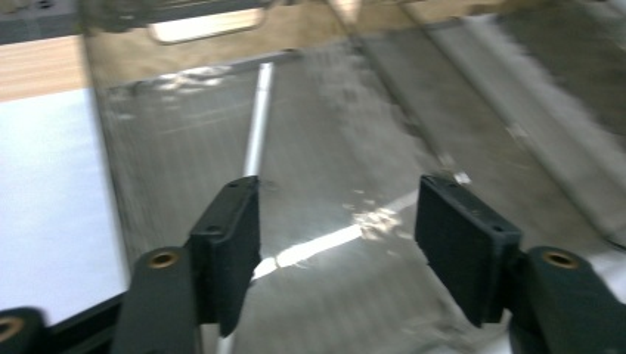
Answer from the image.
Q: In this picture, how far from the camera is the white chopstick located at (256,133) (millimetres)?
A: I'd say 241 mm.
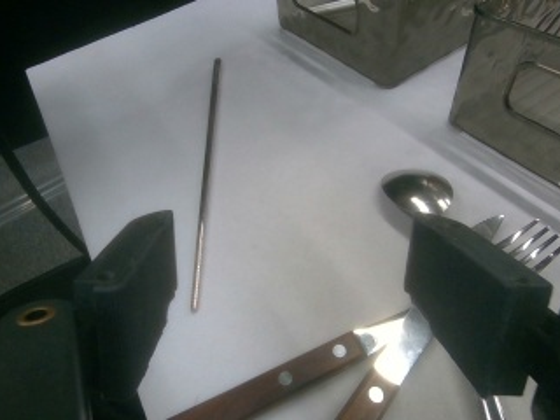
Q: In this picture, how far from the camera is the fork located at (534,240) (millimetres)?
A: I'd say 202 mm.
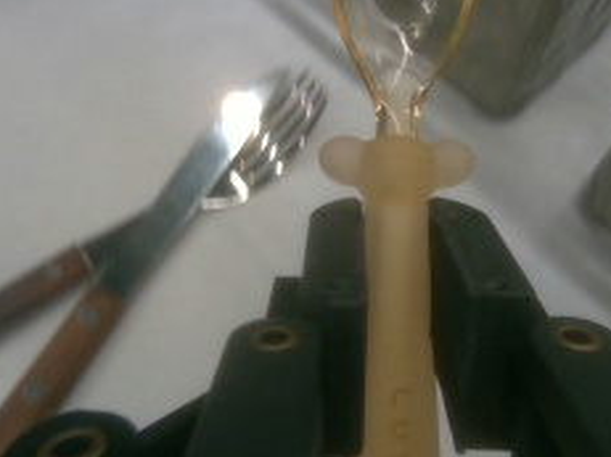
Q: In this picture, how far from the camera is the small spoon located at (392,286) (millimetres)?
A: I'd say 82 mm.
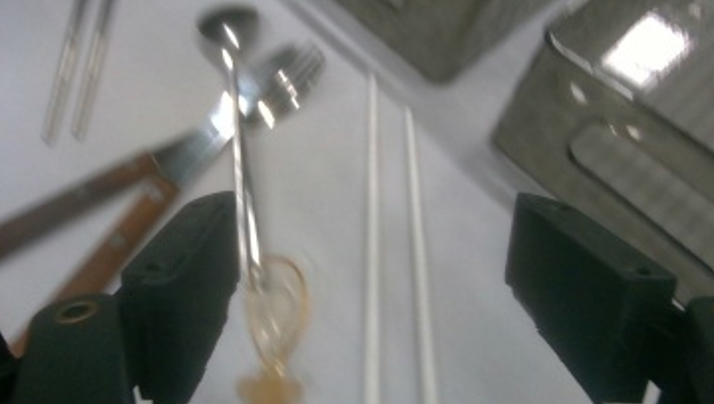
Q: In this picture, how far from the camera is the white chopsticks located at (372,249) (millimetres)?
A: I'd say 211 mm.
